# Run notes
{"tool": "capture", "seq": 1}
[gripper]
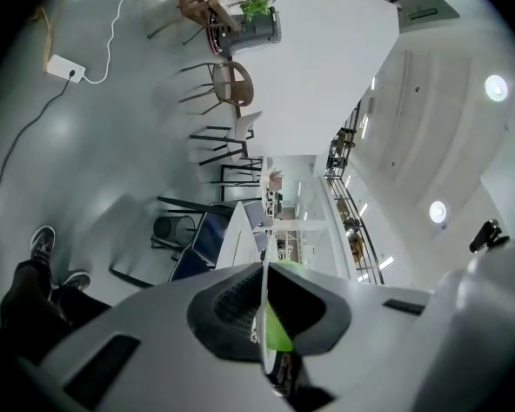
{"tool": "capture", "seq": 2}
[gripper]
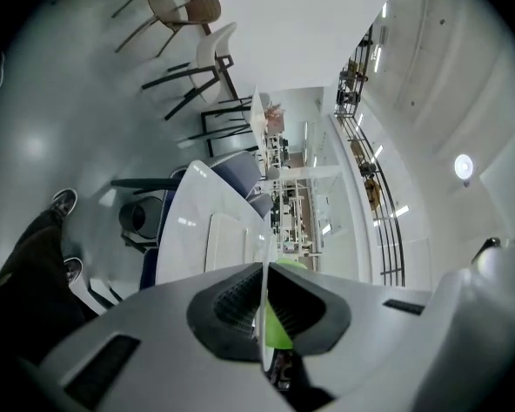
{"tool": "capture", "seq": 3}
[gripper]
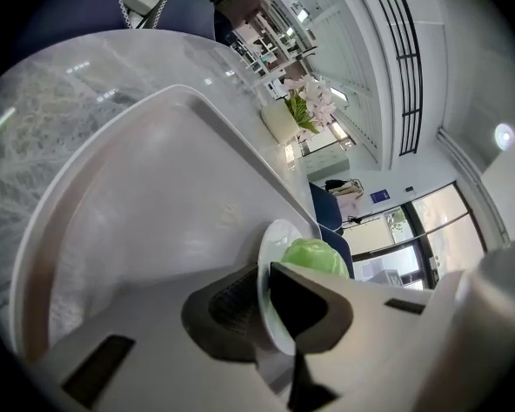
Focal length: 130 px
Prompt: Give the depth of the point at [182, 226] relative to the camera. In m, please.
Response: Roughly 0.08 m from the viewpoint.

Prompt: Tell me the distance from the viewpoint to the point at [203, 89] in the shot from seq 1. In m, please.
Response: It's about 1.35 m away.

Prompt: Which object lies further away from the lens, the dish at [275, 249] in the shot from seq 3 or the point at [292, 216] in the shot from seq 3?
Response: I think the point at [292, 216] in the shot from seq 3.

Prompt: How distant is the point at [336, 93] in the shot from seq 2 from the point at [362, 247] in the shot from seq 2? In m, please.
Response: Close to 4.30 m.

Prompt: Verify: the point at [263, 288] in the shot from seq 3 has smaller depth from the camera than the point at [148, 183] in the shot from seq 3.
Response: No

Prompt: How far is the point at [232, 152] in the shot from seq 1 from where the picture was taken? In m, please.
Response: Maybe 1.35 m.

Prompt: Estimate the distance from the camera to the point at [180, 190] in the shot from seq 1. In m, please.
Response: 1.24 m, roughly.

